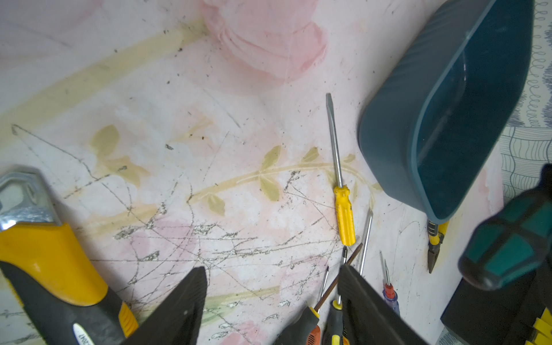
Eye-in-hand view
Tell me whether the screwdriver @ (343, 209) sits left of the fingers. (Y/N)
N
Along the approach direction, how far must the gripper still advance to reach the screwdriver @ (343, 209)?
about 108 millimetres
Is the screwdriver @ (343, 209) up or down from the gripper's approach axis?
down
